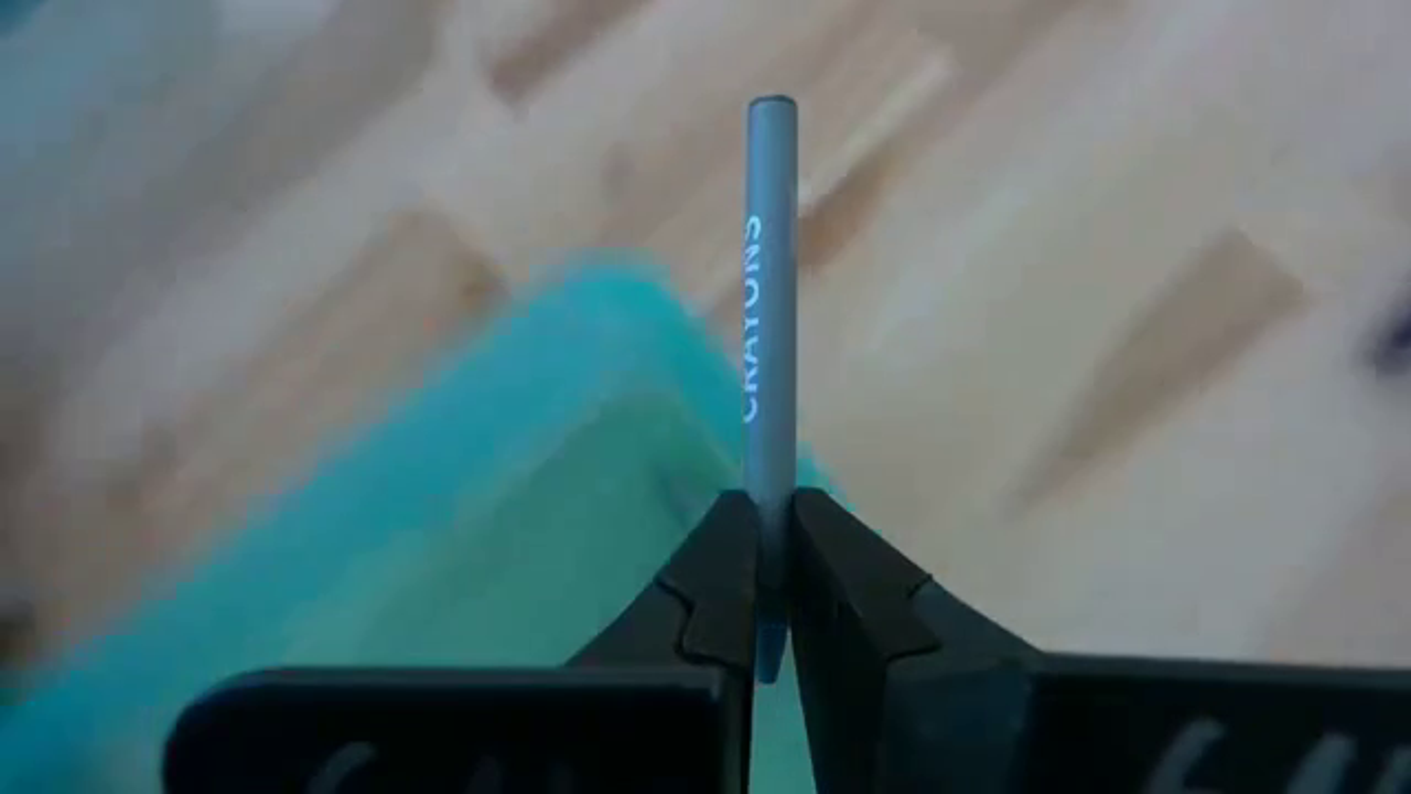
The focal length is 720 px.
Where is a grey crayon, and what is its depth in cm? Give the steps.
Location: (772, 140)
Edge pixels: (766, 682), (771, 98)
Span in the image = √((771 - 766)² + (682 - 98)²) = 584 px
Physical span ≈ 7.9 cm
Distance from the camera = focal length × physical span / span in the image = 720 × 7.9 / 584 = 9.7 cm
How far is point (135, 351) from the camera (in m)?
0.214
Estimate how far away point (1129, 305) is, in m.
0.216
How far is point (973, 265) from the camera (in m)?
0.218
